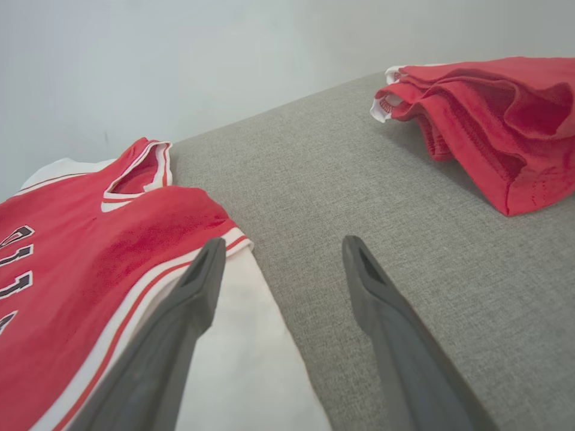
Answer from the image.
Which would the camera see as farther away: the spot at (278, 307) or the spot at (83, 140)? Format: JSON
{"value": "spot at (83, 140)"}

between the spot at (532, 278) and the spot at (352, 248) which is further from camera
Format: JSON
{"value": "spot at (532, 278)"}

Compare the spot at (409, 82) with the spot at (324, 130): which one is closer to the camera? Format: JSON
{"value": "spot at (409, 82)"}

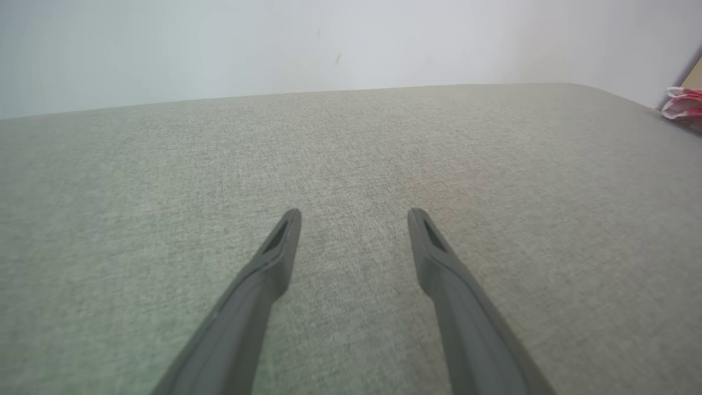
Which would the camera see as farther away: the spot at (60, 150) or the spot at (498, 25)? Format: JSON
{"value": "spot at (498, 25)"}

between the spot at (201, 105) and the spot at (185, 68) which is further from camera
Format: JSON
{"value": "spot at (185, 68)"}

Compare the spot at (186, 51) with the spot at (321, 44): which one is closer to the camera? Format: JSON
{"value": "spot at (186, 51)"}

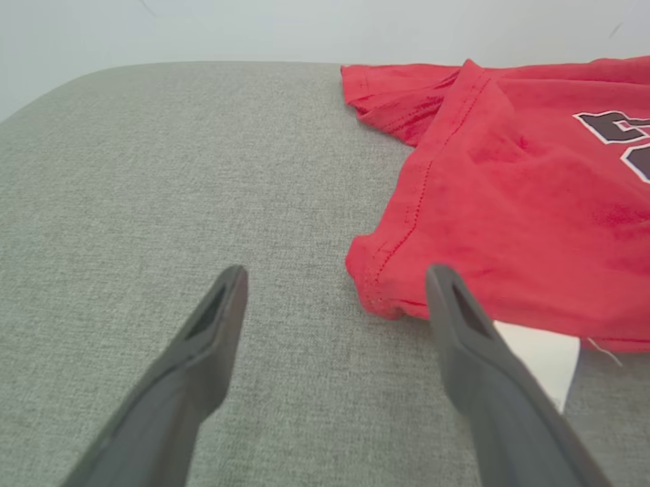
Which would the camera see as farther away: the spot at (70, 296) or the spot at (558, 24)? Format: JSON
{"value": "spot at (558, 24)"}

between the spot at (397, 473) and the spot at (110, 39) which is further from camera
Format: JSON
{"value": "spot at (110, 39)"}

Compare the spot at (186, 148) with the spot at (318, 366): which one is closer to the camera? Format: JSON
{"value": "spot at (318, 366)"}

